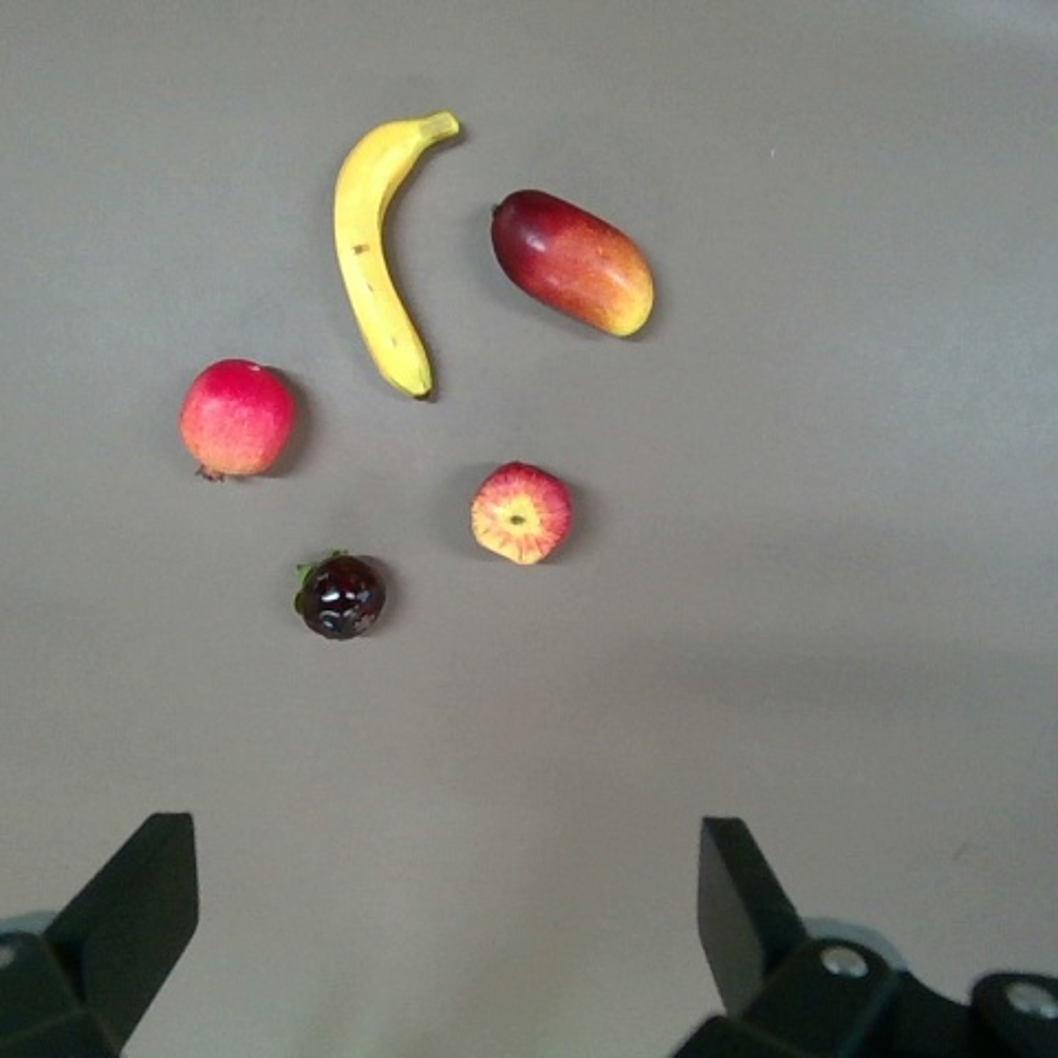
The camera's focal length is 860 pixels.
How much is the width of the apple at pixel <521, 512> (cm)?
6.3cm.
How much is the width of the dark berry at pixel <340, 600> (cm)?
6.2cm.
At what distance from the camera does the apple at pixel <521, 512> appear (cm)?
56.3cm.
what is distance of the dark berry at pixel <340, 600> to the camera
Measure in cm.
59.5cm.
